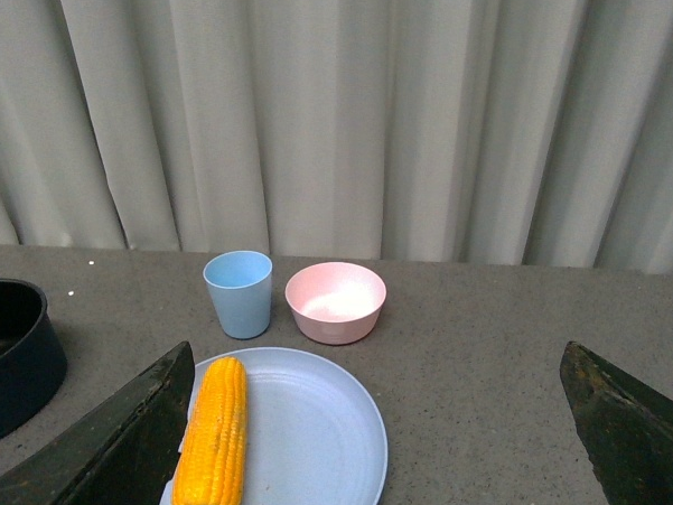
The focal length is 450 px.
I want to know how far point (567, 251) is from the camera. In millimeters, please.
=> I'd say 668 mm.
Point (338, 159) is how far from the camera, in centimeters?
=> Around 59.8 cm.
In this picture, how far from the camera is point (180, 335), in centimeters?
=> 53.4 cm from the camera.
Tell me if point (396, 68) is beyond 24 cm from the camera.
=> yep
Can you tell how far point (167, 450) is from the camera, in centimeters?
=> It's 8.6 cm away.
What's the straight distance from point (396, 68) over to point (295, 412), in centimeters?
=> Best guess: 43.3 cm.
